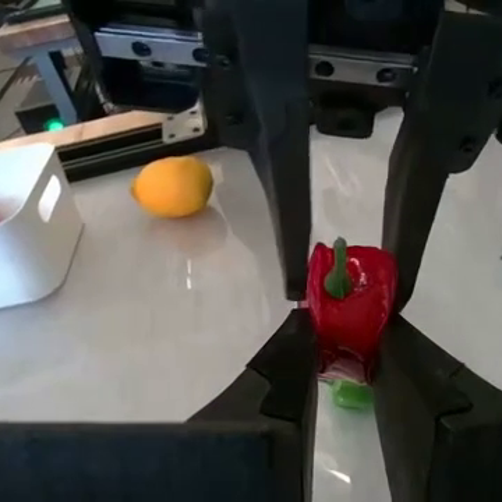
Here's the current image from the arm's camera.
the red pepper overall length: 29 mm.
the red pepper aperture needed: 17 mm.
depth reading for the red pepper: 96 mm.
